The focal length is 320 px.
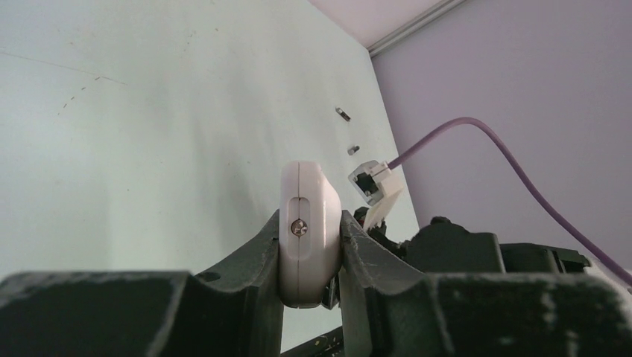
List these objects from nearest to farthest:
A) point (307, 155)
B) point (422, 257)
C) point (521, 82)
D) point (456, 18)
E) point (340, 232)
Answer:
point (340, 232) < point (422, 257) < point (307, 155) < point (521, 82) < point (456, 18)

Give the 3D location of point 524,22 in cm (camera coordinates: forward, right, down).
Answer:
(77.8, 50.5, -38.4)

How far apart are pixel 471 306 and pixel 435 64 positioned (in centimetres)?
98.1

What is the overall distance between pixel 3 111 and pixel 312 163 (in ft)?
0.942

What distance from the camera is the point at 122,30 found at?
1.160 feet

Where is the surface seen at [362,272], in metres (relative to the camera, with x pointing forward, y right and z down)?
(0.080, 0.011, 0.023)

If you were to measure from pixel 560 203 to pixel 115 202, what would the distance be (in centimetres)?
82.6

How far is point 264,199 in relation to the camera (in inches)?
17.28

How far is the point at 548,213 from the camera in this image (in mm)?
711

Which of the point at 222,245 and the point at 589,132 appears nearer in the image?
the point at 222,245

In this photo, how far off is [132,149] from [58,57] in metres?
0.102

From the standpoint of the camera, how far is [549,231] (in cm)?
70.5

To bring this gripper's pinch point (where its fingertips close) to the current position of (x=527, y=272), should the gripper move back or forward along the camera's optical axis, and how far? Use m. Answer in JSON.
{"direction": "forward", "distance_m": 0.126}

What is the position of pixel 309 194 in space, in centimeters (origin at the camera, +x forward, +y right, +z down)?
(10.5, -0.3, 0.5)

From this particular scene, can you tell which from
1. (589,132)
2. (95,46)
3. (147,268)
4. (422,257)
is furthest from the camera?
(589,132)

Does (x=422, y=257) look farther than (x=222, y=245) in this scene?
No

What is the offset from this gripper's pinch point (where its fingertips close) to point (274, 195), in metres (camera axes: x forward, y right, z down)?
(0.307, -0.060, 0.004)

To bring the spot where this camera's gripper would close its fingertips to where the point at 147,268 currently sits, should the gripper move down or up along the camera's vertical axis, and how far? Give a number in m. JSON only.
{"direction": "down", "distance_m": 0.064}

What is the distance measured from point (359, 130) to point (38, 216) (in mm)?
611

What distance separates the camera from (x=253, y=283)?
6.9 cm

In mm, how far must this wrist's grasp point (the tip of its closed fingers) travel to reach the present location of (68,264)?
225

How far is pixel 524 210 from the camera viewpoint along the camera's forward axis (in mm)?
738

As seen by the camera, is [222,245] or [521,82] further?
[521,82]

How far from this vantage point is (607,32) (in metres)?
0.682

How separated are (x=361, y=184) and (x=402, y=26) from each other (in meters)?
0.796

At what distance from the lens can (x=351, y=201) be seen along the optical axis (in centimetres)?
61.2

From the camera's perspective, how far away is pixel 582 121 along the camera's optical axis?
0.690 m
